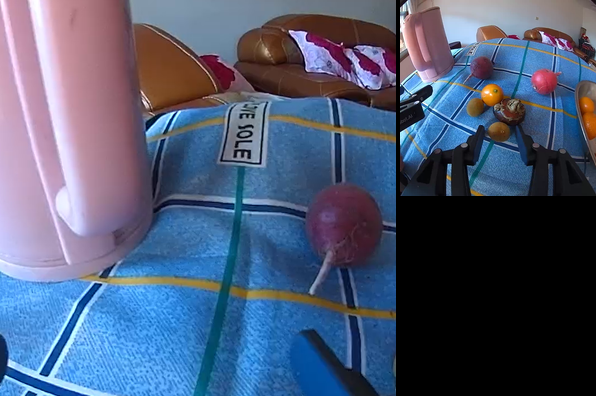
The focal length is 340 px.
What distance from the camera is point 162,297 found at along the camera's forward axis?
18.4cm

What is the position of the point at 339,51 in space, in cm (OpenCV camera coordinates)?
(102.8, -104.5, 213.1)

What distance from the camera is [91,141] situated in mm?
108

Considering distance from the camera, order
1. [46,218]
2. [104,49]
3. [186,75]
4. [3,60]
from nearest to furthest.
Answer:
[104,49] < [3,60] < [46,218] < [186,75]

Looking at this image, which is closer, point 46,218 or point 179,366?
point 179,366

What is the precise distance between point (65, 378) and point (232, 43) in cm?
263.9

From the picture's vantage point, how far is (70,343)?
6.27 inches

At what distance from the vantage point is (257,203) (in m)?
0.245

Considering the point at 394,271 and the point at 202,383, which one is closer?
the point at 202,383

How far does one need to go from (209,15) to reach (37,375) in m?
2.551

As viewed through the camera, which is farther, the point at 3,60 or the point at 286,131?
the point at 286,131

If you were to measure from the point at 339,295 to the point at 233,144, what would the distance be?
139 mm

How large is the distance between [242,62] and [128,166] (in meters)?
2.558

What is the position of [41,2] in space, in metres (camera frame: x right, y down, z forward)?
(-0.042, -0.059, 0.080)

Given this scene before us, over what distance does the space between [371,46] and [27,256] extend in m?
3.259

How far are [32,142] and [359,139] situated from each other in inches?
9.48

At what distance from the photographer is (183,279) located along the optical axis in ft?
0.636

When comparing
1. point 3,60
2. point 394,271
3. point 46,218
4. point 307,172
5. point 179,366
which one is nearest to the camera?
point 3,60

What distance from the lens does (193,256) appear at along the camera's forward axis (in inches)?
8.40

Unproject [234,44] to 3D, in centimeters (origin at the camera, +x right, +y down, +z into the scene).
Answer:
(31.3, -117.5, 243.4)

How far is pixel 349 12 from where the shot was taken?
2728 mm

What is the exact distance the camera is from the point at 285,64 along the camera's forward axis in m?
2.212

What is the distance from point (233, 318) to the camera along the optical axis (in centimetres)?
17.3
